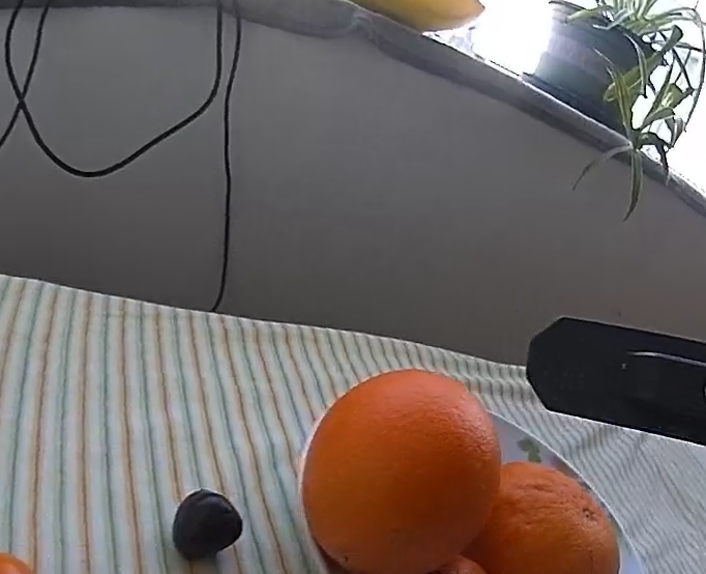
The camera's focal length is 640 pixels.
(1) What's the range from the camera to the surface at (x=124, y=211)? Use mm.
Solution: The camera is 511 millimeters from the surface at (x=124, y=211).
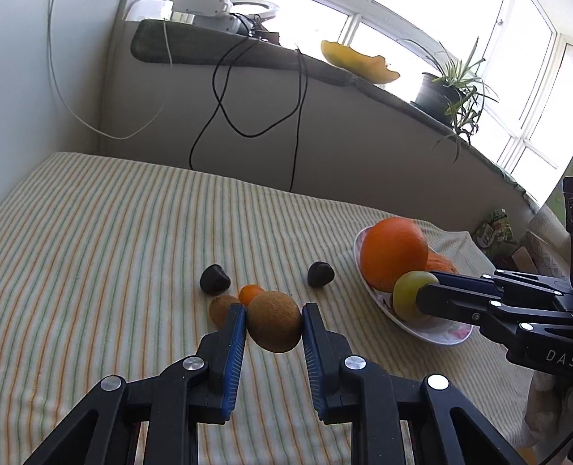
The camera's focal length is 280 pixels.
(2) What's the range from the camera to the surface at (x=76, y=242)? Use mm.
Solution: The camera is 192 millimeters from the surface at (x=76, y=242).
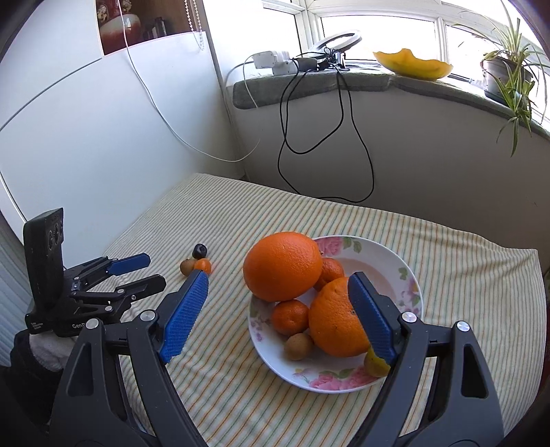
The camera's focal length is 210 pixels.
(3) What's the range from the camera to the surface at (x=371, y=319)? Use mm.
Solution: The camera is 79 millimeters from the surface at (x=371, y=319).
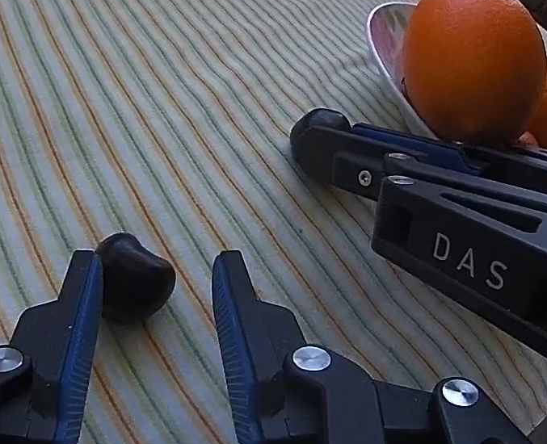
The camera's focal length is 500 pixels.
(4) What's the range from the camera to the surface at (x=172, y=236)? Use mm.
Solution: The camera is 157 millimeters from the surface at (x=172, y=236).
